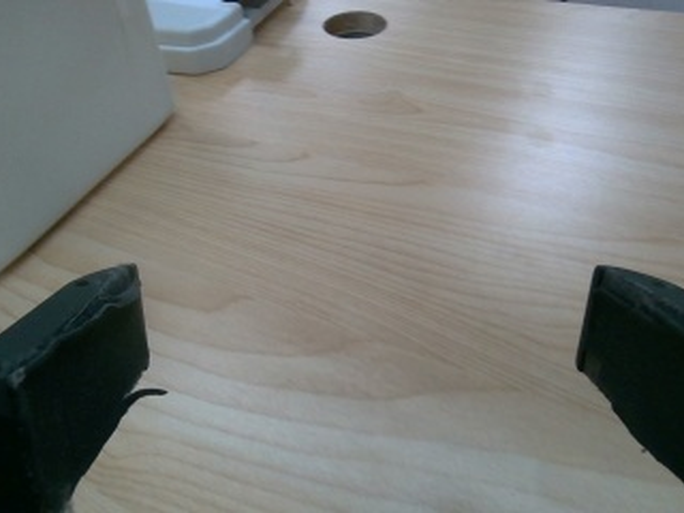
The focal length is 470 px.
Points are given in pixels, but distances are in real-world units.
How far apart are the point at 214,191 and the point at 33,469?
0.621 feet

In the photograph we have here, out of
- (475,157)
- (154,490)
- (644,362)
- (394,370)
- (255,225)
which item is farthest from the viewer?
(475,157)

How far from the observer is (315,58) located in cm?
32.6

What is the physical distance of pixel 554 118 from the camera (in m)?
0.27

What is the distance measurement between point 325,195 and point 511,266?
0.304 feet

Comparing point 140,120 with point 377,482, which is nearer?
point 377,482

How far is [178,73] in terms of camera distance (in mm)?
318

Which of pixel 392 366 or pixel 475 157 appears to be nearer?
pixel 392 366

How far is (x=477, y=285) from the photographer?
19.2 centimetres

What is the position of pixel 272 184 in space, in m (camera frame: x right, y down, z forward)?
(-0.036, -0.037, 0.238)

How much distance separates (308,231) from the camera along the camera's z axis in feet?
0.71

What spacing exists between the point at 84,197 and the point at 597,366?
24.0 cm

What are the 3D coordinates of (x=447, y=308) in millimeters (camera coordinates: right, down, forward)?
(42, 21, 185)

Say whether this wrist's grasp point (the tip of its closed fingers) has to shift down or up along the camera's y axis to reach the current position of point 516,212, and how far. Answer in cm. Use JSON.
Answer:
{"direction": "up", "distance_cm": 2.7}

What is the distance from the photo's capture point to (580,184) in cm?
23.0

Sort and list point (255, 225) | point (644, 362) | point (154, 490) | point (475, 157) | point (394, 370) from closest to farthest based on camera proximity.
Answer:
point (644, 362) < point (154, 490) < point (394, 370) < point (255, 225) < point (475, 157)

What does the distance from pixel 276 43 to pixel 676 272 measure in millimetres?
289

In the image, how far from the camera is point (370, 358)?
172 millimetres

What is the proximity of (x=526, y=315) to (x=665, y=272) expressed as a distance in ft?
0.21

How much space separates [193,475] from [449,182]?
17.2 cm

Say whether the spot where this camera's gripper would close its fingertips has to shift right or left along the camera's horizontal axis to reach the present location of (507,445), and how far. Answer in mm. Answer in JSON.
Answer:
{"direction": "right", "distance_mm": 49}

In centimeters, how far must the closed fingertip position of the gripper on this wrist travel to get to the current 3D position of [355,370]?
6.6

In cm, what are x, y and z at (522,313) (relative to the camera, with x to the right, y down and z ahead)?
(7.0, 2.2, 18.3)

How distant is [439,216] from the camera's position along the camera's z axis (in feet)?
0.72

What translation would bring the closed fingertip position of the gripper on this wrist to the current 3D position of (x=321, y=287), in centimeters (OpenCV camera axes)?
(-1.3, 0.6, 8.1)

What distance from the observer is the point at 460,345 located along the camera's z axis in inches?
6.89
